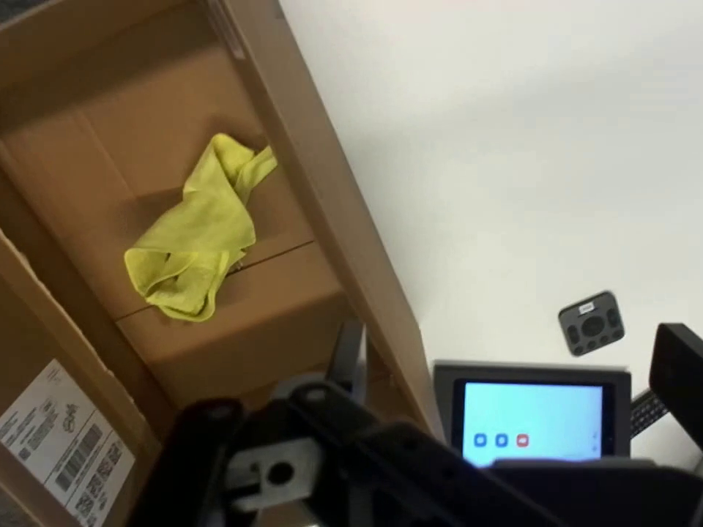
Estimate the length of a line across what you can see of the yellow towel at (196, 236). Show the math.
Actual size ≈ 19.7 cm
Endpoints: (155, 307), (248, 148)
Size in pixels = √((248 − 155)² + (307 − 148)²) = 184 px
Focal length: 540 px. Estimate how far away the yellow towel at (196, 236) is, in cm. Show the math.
Depth = focal length × actual size / size in pixels = 540 × 19.7 / 184 = 57.8 cm
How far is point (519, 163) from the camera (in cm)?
66.1
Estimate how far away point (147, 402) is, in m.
0.678
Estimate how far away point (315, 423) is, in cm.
10.6
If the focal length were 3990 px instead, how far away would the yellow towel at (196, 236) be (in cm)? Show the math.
Depth = focal length × actual size / size in pixels = 3990 × 19.7 / 184 = 427.2 cm
